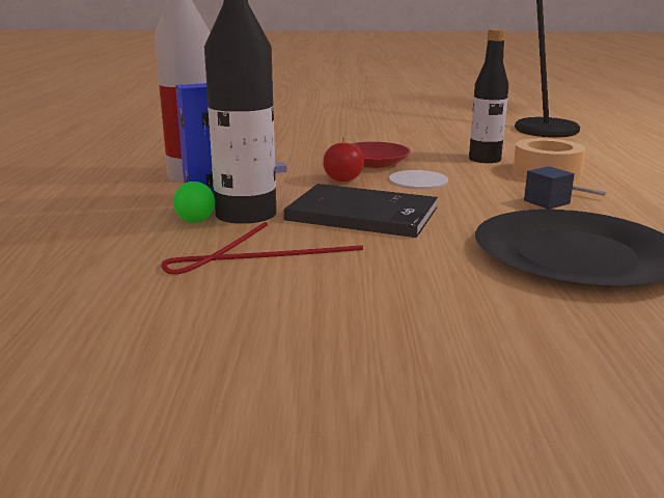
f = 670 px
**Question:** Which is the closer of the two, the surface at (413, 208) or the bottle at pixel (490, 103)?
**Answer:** I'd say the surface at (413, 208).

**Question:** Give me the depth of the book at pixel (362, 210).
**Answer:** About 92.8 centimetres.

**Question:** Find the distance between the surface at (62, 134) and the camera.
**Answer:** About 143.0 centimetres from the camera.

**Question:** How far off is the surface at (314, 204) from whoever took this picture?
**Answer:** It's 94.8 centimetres away.

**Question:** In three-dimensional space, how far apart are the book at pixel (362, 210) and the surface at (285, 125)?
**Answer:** Straight line: 65.5 centimetres.

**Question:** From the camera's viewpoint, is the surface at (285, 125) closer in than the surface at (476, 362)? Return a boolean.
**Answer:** false

